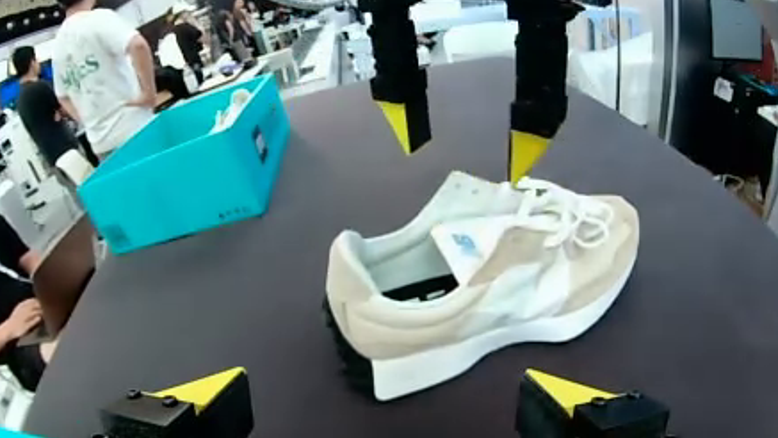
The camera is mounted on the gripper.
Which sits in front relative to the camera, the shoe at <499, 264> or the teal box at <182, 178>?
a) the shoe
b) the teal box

a

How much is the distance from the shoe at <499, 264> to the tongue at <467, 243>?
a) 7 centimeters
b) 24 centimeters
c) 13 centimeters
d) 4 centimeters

d

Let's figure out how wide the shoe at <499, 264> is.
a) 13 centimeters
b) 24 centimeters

a

